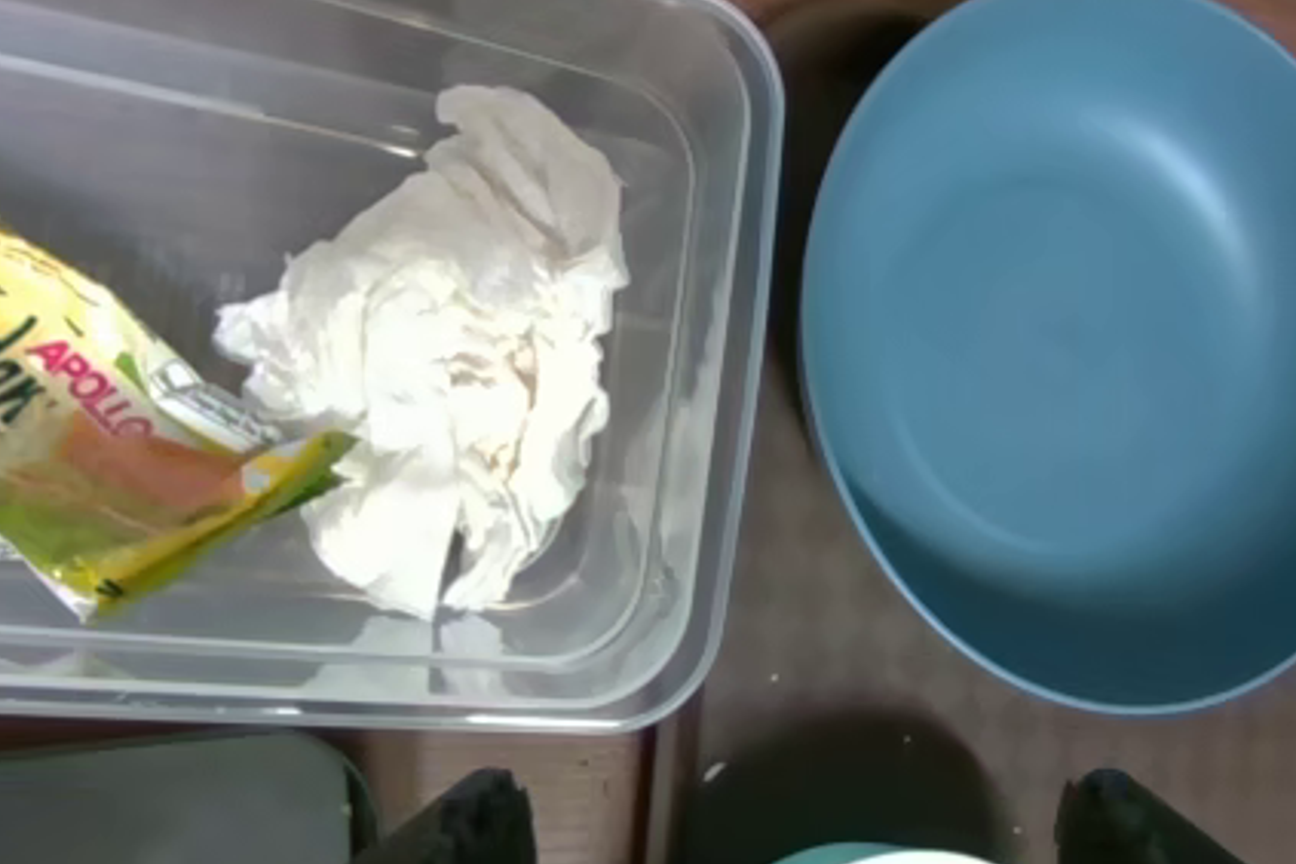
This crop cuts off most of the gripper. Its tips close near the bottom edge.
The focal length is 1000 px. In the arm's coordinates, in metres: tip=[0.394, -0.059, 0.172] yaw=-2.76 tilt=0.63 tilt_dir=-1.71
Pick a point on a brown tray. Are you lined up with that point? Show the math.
Brown tray: pixel (850, 739)
Spot straight below the gripper: (626, 703)
Gap right in the picture ≈ 0.084 m
Gap up in the picture ≈ -0.027 m
Picture right, in the arm's axes = (cos(yaw), sin(yaw)) = (cos(-2.76), sin(-2.76)) = (-0.928, -0.372)
Picture up, in the arm's axes = (-sin(yaw), cos(yaw)) = (0.372, -0.928)
Move = gap right * picture right + gap up * picture up = 0.084 * (-0.928, -0.372) + (-0.027) * (0.372, -0.928) = (-0.088, -0.006) m
New position = tip + move = (0.394, -0.059) + (-0.088, -0.006) = (0.306, -0.065) m
Length of the move = sqrt((-0.088)^2 + (-0.006)^2) = 0.088 m
Lined up (within 0.02 m)? 0.088 >= 0.02, so no
